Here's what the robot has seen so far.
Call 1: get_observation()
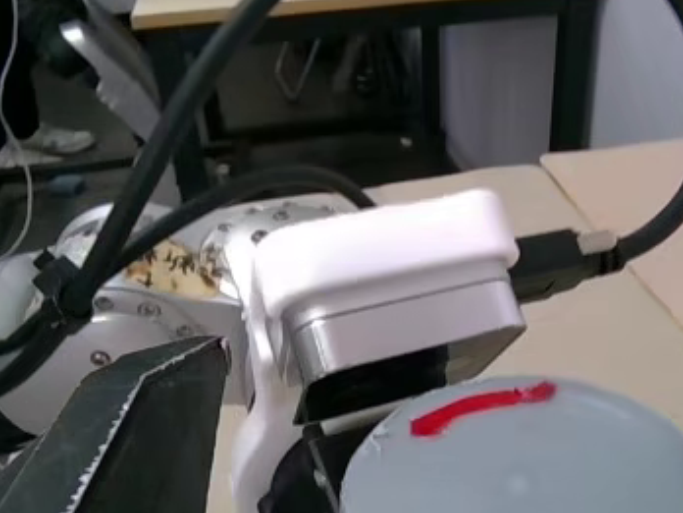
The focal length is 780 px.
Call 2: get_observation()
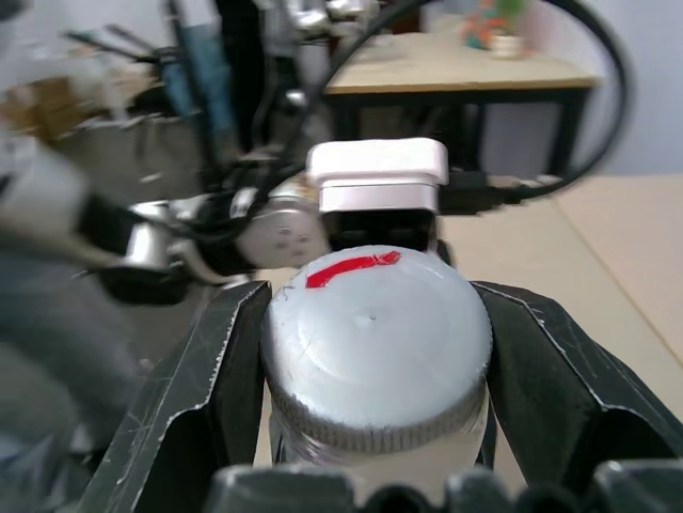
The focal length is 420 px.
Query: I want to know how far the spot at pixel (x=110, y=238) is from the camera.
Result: 0.284 m
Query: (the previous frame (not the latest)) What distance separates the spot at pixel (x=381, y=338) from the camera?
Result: 0.124 m
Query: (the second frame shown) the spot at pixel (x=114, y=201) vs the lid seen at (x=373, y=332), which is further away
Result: the spot at pixel (x=114, y=201)
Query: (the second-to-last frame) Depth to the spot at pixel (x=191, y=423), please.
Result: 0.090 m
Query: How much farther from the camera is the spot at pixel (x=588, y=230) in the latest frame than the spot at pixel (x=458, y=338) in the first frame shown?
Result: 0.371 m
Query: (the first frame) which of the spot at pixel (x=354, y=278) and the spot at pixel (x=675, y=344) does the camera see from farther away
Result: the spot at pixel (x=675, y=344)
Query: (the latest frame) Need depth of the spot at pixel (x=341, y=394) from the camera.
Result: 0.075 m
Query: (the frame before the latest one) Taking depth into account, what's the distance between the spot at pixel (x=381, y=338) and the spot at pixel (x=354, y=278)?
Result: 0.011 m
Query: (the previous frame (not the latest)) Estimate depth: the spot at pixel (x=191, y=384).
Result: 0.090 m
